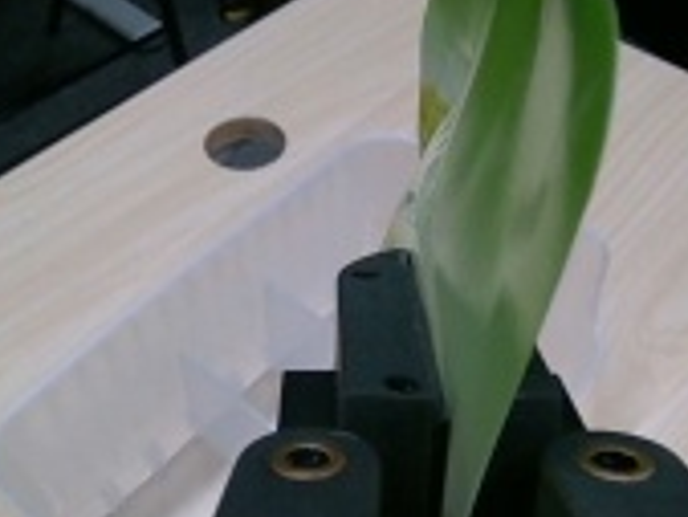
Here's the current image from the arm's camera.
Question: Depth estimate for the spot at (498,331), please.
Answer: ~8.0 centimeters

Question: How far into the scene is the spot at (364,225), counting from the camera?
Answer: ~43.4 centimeters

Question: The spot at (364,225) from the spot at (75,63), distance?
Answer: ~134.5 centimeters

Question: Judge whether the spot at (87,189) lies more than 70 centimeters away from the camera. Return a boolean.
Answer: False

